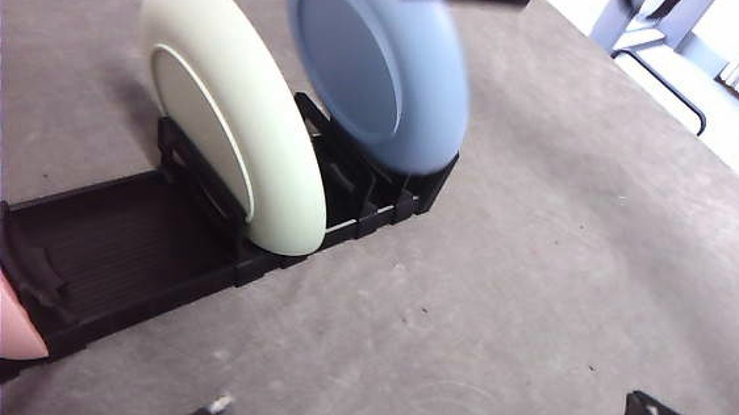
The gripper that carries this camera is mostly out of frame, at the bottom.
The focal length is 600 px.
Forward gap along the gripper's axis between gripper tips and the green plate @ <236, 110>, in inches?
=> 9.1
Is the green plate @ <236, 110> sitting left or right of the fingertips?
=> left
